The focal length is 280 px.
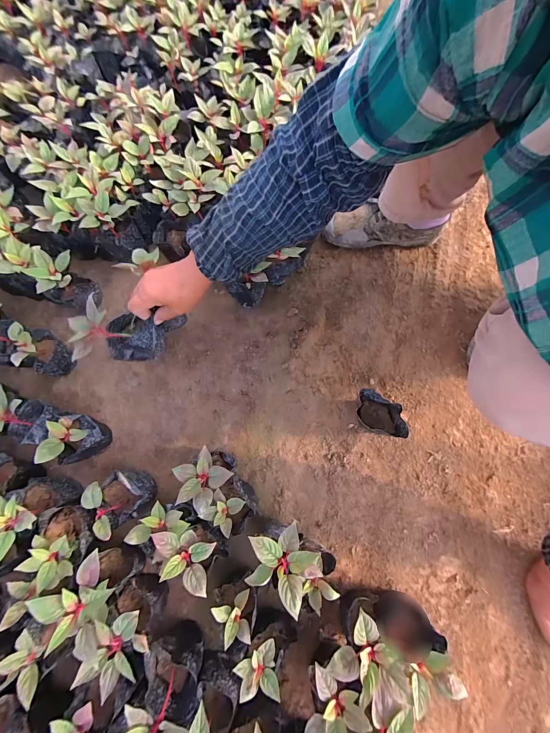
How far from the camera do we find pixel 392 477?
0.492 meters

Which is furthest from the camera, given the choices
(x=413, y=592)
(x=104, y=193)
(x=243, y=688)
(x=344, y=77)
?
(x=104, y=193)

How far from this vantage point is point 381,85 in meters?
0.198

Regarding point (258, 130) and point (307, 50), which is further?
point (307, 50)

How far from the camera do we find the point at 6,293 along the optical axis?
59.6 cm

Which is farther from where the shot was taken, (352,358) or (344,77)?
(352,358)

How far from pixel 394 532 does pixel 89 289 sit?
0.729m

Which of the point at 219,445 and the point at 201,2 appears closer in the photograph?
the point at 219,445

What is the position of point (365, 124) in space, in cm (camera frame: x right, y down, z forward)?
(7.2, -19.2, 22.1)

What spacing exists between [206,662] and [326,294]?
65.4 cm

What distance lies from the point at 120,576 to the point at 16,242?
585mm

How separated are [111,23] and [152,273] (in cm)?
83.3

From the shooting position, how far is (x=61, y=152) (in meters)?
0.543

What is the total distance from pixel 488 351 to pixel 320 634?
0.492 metres

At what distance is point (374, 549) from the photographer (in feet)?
1.538

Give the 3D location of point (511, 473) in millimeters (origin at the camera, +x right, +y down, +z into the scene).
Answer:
(416, 188, 489)

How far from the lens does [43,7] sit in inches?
28.32

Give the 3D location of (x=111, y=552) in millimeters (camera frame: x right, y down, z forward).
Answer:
(-256, 292, 435)

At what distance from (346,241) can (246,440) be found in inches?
18.51

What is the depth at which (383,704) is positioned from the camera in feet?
1.090

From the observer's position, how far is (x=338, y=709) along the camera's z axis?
334mm

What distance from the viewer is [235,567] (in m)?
0.457

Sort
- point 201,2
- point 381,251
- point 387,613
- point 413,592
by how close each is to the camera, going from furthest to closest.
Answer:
point 201,2 → point 381,251 → point 413,592 → point 387,613
